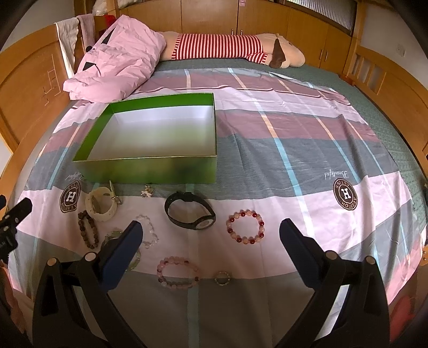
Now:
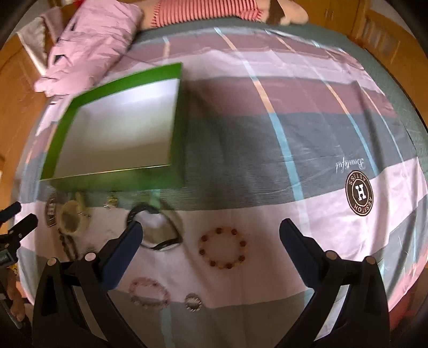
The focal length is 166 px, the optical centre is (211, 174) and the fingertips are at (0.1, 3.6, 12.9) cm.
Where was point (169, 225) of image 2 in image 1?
[202, 209]
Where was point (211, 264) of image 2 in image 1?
[237, 240]
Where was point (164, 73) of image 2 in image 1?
[196, 99]
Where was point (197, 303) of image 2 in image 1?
[225, 278]
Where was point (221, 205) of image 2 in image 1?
[243, 196]
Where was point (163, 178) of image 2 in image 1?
[199, 172]
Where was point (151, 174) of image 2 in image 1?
[189, 168]
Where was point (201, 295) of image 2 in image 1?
[229, 270]
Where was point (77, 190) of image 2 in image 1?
[109, 180]
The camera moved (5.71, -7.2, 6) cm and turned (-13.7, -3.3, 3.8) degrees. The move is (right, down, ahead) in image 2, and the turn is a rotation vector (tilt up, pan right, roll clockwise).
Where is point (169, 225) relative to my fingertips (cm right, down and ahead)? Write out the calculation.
In image 1: (202, 209)
Lens distortion: small
With the camera's turn undone = (202, 209) rotated by (13.7, 3.3, -3.8) degrees = (213, 169)
Shift in y = 169 - 225 = -56 px
Pixels from centre = 169 - 174 = -5 px
Depth = (focal length * move down - pixels from centre * move ahead) / shift = (166 * (-7.2) - (-5) * 6) / (-56) = (-1195.2 - (-30)) / (-56) = -1165.2 / (-56) = 20.8 cm
Right of the camera ≈ -5.7 cm
Down from the camera ≈ 6.8 cm
From the fingertips = (right, down, depth) - fingertips = (-5.7, 6.8, 20.8) - (0.1, 3.6, 12.9) = (-5.8, 3.2, 7.9) cm
If I closed now, would that point be between the fingertips? no
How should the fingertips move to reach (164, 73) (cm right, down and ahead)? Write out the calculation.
In image 1: (196, 99)
Lens distortion: too large to triangulate
Depth by eye ≈ 24.9 cm
Right of the camera ≈ -8.5 cm
Down from the camera ≈ -18.3 cm
From the fingertips = (right, down, depth) - fingertips = (-8.5, -18.3, 24.9) - (0.1, 3.6, 12.9) = (-8.6, -21.9, 12.0) cm
If I closed now, would that point be between the fingertips? no
